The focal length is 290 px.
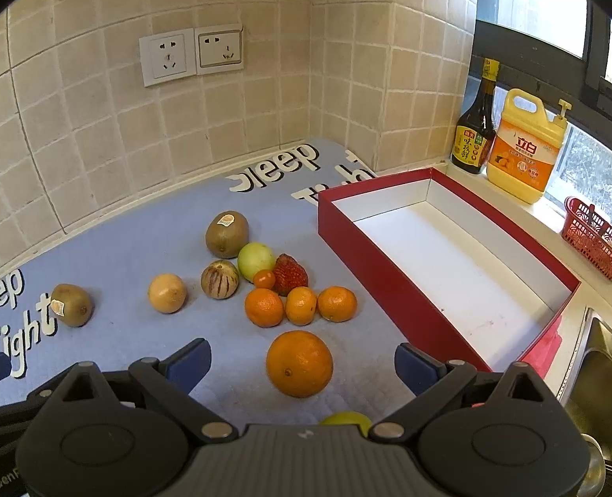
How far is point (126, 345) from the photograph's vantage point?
26.6 cm

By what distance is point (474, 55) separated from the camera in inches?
17.93

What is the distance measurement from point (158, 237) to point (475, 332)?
1.447 ft

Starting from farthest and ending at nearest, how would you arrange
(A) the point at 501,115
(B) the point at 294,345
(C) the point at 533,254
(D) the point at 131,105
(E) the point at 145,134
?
(A) the point at 501,115 > (E) the point at 145,134 > (D) the point at 131,105 > (C) the point at 533,254 > (B) the point at 294,345

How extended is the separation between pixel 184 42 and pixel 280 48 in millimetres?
180

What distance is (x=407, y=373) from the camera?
4.19 inches

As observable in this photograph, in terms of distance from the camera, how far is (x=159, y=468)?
3.7 cm

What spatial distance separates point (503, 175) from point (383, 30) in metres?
0.38

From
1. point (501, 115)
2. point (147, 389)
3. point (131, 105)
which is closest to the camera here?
point (147, 389)

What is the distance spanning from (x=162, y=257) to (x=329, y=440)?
0.38 m

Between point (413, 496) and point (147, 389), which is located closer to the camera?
point (413, 496)

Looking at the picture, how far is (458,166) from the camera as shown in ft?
1.94

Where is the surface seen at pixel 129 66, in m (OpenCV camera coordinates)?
(-0.260, -0.281, 0.317)

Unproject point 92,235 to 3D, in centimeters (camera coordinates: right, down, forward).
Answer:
(-35.5, -3.0, 39.4)

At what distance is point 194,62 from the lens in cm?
37.5

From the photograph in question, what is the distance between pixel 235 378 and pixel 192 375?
0.17 m

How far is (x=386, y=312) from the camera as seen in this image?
0.31 meters

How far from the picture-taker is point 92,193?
1.278ft

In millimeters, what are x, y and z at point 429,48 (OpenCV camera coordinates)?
(209, -350, 385)

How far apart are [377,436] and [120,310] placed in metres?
0.35

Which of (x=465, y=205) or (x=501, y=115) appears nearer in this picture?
(x=465, y=205)

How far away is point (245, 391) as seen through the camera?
0.787 feet

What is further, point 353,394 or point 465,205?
point 465,205
